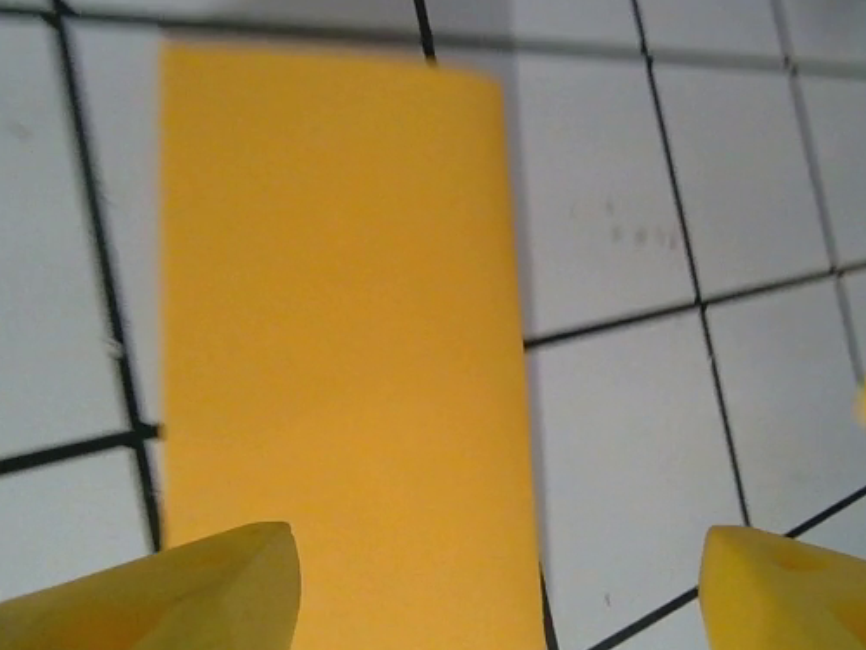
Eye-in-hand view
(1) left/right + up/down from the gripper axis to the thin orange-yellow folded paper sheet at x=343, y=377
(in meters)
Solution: left 0.040 and down 0.026
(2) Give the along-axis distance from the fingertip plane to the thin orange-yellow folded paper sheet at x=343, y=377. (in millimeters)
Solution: 88
